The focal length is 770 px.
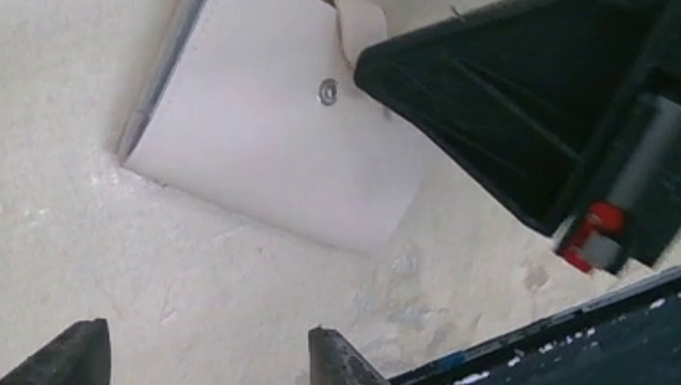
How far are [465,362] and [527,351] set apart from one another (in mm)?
34

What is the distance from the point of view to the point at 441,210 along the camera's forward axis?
0.327 m

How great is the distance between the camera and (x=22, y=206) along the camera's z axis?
0.241 meters

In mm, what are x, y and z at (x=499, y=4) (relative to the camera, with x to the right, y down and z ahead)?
(40, -49, 207)

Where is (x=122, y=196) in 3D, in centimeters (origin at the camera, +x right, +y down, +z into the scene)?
(-7.5, 0.1, 25.7)

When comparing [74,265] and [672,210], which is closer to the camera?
[672,210]

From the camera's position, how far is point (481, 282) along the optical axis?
35.0cm

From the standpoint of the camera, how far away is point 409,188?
0.299 meters

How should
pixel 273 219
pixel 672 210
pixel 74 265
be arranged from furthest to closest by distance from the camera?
pixel 273 219
pixel 74 265
pixel 672 210

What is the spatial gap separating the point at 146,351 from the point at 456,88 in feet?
0.486

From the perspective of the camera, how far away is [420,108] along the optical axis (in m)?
0.233

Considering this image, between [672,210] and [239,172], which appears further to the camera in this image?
[239,172]

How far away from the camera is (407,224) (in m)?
0.320

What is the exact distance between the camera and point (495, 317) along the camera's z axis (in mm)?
361

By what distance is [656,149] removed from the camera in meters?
0.178

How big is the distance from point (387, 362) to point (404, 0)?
0.153 metres

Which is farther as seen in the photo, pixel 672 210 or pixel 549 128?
pixel 549 128

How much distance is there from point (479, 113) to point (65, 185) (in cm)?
13.3

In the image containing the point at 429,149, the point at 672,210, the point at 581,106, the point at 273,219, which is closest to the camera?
the point at 672,210

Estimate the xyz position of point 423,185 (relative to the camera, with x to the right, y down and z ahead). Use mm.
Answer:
(32, -3, 318)

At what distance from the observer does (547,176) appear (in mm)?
212

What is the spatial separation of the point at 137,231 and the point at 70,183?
30 mm

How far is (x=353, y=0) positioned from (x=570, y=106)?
95 mm
